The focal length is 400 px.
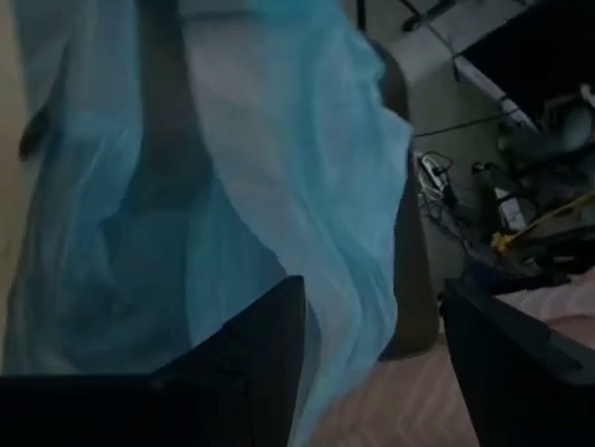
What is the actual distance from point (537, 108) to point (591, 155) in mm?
830

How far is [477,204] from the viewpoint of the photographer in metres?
2.481

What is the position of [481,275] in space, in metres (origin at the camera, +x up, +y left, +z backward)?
(-0.296, -1.064, -2.233)

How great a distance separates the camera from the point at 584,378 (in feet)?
0.175

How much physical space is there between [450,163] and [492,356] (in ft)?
8.269

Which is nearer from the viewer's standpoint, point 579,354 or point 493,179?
point 579,354

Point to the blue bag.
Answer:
[217, 212]

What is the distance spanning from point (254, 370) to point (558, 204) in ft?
8.377

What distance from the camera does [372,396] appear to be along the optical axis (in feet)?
3.237

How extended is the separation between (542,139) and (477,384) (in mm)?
3053

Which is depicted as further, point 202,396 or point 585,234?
point 585,234

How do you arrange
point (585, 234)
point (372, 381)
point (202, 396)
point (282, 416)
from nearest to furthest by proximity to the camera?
point (202, 396) → point (282, 416) → point (372, 381) → point (585, 234)

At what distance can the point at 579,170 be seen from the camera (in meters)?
2.290

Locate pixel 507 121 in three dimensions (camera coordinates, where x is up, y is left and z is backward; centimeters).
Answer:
(82.5, -169.3, -309.4)

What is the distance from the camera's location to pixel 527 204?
2.281m

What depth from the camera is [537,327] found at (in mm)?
71

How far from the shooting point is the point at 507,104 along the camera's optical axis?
10.083 ft

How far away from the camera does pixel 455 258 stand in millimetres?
2167
